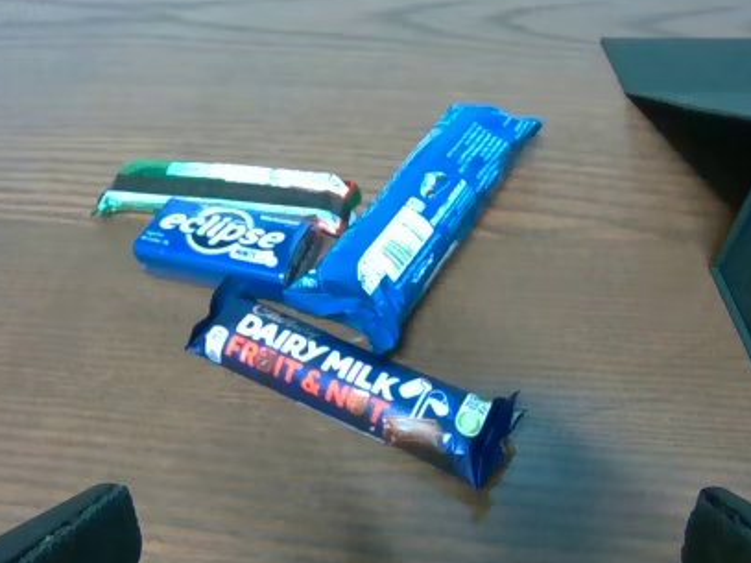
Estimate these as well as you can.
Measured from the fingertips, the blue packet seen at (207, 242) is 21.6 cm away.
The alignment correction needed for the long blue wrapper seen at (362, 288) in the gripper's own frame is 1.7 cm to the left and 2.7 cm down.
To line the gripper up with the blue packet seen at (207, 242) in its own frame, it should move 9.3 cm to the left and 2.4 cm down.
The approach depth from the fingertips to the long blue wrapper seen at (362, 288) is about 14.8 cm.
